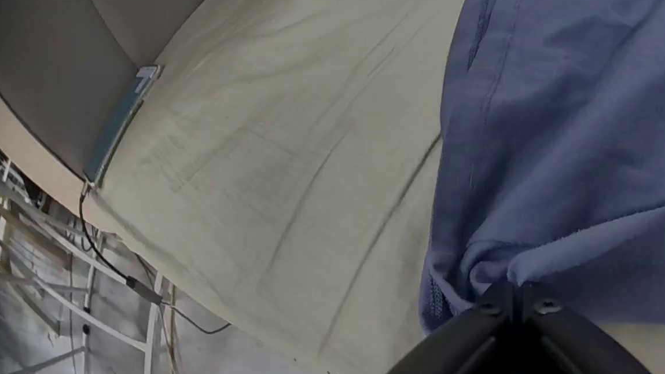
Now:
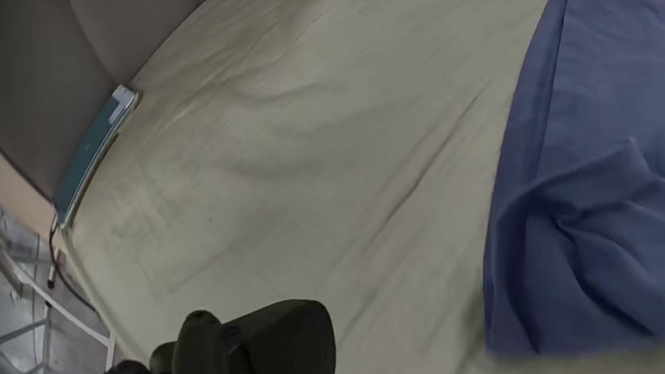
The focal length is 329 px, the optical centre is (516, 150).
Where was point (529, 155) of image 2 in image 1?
[481, 20]
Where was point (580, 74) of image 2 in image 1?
out of view
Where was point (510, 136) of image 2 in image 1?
[466, 12]
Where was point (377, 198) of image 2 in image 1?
[359, 67]
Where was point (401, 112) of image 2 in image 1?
[379, 14]
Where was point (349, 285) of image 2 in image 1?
[333, 126]
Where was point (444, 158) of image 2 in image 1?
[413, 34]
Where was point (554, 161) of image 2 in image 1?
[502, 21]
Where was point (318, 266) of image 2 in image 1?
[310, 120]
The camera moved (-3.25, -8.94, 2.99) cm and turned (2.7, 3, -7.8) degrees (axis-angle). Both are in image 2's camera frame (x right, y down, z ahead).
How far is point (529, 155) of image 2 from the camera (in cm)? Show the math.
In image 1: (481, 20)
Lens distortion: too large to triangulate
Depth by eye ≈ 19.8 cm
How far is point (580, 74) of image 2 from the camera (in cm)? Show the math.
In image 1: out of view, so can't triangulate
Depth by eye ≈ 24.5 cm
